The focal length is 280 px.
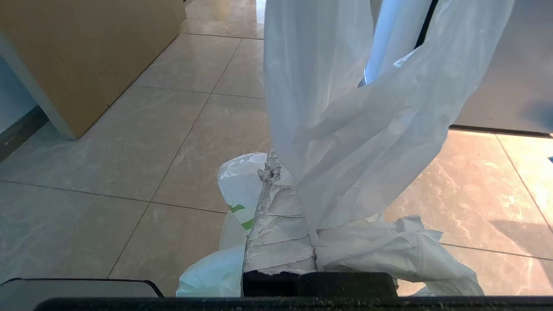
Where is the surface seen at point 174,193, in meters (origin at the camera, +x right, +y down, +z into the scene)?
(-0.327, 0.115, 0.902)

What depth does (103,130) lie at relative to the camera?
110.8 centimetres

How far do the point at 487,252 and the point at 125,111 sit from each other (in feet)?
4.527

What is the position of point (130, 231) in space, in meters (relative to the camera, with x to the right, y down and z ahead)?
(-0.421, 0.212, 0.805)

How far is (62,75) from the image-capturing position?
0.964m

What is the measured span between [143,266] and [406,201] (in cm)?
78.9

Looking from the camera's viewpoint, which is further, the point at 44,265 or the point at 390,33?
the point at 390,33

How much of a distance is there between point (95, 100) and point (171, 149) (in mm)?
402

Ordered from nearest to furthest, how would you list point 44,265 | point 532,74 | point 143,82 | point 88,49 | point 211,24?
point 44,265 < point 532,74 < point 88,49 < point 143,82 < point 211,24

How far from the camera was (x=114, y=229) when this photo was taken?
81.1cm

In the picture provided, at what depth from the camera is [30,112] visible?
1.084m

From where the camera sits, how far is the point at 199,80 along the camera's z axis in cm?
137.1

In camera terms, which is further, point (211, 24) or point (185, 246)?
point (211, 24)

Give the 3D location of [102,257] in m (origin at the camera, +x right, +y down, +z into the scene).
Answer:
(-0.468, 0.269, 0.750)

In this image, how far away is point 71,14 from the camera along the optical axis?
973 millimetres

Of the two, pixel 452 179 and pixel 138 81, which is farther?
pixel 138 81

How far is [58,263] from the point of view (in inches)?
29.10

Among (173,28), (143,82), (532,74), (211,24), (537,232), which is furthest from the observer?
(211,24)

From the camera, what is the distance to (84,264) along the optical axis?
73.8 cm

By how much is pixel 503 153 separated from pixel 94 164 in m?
1.494

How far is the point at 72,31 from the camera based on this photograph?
3.215ft

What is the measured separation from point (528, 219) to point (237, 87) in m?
1.189

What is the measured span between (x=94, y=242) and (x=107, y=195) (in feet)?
0.544
